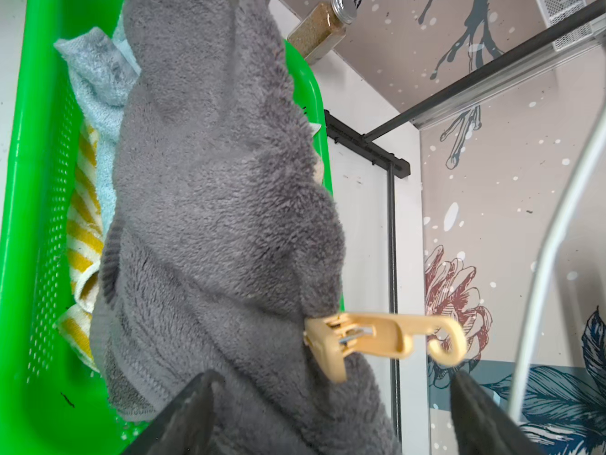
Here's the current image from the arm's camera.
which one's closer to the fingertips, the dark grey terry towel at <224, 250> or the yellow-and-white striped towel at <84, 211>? the dark grey terry towel
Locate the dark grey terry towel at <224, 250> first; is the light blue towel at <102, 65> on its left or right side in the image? left
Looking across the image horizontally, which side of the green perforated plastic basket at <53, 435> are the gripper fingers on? right
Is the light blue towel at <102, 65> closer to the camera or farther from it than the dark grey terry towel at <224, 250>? farther
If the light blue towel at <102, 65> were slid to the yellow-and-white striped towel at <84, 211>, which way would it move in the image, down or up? down
